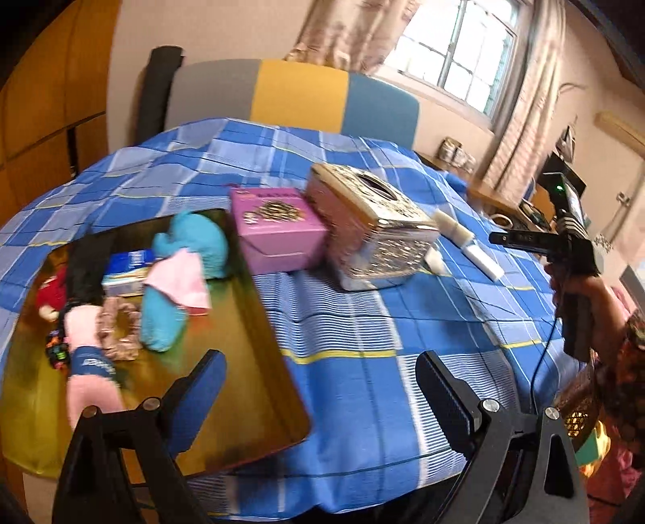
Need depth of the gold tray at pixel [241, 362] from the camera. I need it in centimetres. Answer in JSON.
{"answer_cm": 20.2}
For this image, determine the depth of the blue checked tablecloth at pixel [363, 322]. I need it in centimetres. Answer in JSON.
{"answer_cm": 26.4}
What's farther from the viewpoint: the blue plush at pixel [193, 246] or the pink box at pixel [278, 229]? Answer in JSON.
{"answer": "pink box"}
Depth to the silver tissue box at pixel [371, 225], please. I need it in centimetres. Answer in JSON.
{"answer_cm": 23.6}
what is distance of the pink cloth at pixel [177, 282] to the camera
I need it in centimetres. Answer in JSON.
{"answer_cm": 19.3}
